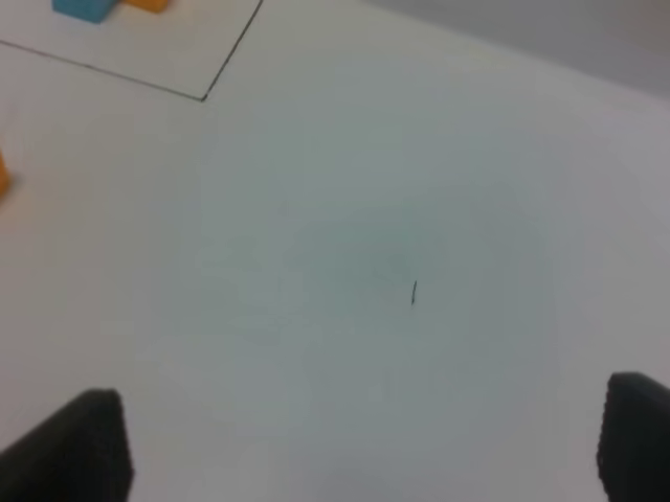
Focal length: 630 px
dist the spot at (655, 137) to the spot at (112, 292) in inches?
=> 20.3
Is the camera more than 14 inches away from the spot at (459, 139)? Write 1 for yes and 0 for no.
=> 1
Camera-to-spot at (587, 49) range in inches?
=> 25.7
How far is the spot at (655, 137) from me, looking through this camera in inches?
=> 24.1
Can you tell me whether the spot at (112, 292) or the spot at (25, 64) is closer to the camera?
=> spot at (112, 292)
